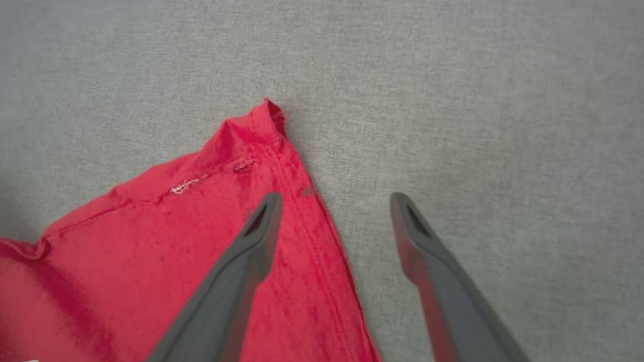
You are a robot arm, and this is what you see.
The scene depth at point (x=201, y=64) is 0.203 meters.
The scene depth at point (x=559, y=149) is 0.145 meters.
The scene depth at point (x=396, y=173) is 0.158 meters.
The scene depth at point (x=331, y=70) is 0.180 meters.
The scene depth at point (x=404, y=78) is 0.169 meters.
The scene depth at point (x=243, y=164) is 0.171 meters.
